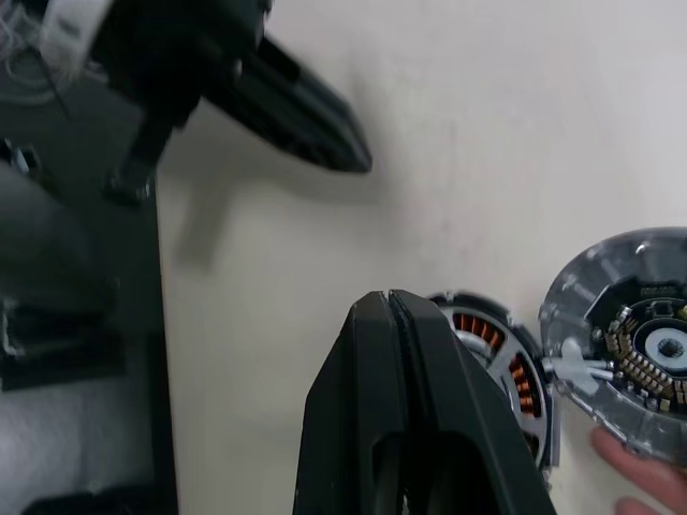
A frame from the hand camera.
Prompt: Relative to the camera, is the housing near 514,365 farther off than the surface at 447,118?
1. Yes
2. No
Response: 2.

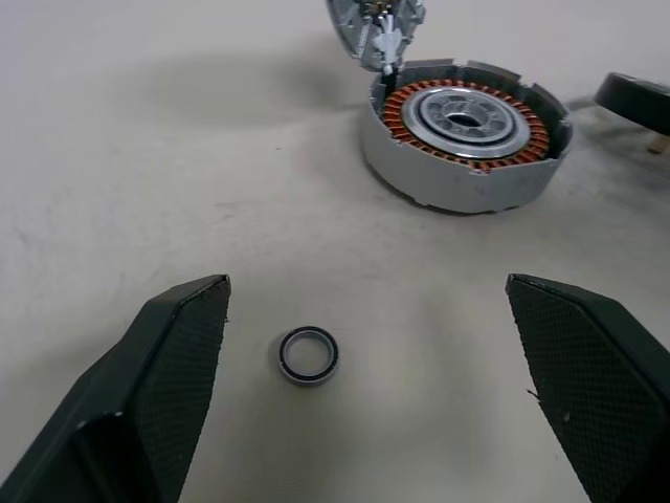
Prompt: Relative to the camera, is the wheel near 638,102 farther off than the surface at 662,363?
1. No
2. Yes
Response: 2.

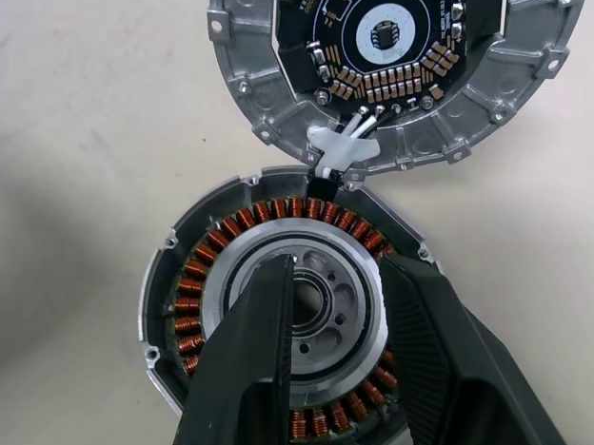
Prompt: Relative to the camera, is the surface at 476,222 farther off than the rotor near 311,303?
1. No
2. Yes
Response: 2.

